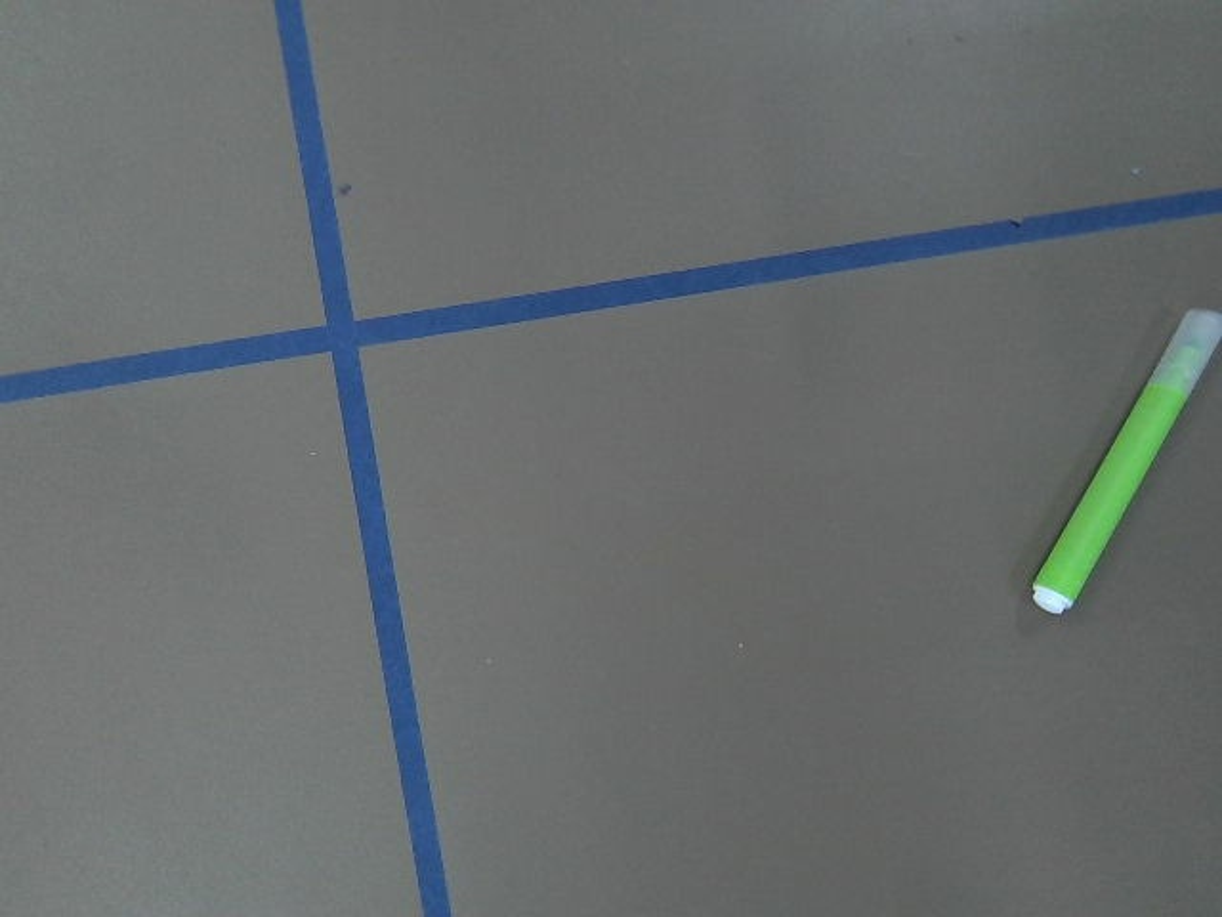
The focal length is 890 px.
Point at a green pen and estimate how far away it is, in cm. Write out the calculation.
Location: (1093, 524)
Edge pixels: (1045, 608), (1209, 312)
Size in the image = √((1209 - 1045)² + (608 - 312)²) = 338 px
True size ≈ 13.5 cm
Depth = focal length × true size / size in the image = 890 × 13.5 / 338 = 35.5 cm
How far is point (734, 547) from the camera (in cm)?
34.6
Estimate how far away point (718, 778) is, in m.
0.343
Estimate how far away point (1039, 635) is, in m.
0.353
